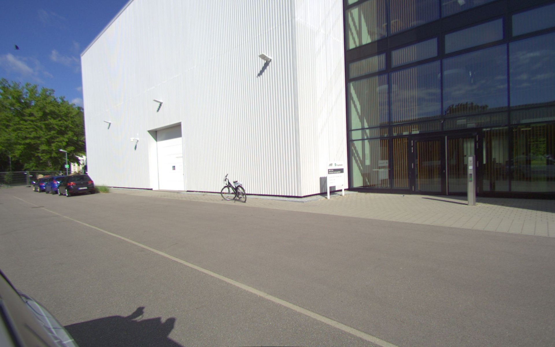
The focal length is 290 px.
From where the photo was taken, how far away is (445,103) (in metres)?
11.4

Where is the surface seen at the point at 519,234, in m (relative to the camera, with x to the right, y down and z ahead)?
(4.58, 1.11, 5.36)

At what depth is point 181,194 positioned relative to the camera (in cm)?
1693

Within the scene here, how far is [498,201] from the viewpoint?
928cm

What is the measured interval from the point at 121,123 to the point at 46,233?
1960 centimetres

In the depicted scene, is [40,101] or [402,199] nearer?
[402,199]

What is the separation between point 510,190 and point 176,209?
39.8 feet

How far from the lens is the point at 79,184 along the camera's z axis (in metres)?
20.4

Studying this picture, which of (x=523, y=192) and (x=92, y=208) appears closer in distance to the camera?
(x=523, y=192)

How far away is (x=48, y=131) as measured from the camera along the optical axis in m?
44.4

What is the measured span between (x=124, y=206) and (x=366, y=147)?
1265 centimetres

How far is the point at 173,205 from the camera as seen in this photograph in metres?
12.3

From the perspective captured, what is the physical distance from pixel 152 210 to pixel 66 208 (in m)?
5.81

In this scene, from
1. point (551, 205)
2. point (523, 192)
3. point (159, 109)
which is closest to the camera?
point (551, 205)

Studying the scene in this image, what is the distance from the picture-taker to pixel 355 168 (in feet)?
49.5

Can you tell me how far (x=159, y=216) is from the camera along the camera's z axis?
9.53 meters

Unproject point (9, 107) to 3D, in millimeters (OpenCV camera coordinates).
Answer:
(-38931, -9267, 42532)

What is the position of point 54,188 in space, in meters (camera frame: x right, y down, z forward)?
(-17.78, 1.28, 23.44)

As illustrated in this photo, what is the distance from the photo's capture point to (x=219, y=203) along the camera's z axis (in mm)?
11943

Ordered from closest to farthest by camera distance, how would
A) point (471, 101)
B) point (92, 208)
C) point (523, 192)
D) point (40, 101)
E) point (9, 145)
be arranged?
point (523, 192), point (471, 101), point (92, 208), point (9, 145), point (40, 101)

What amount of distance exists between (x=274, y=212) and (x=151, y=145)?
16.1 metres

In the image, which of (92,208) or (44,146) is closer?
(92,208)

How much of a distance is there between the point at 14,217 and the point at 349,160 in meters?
14.3
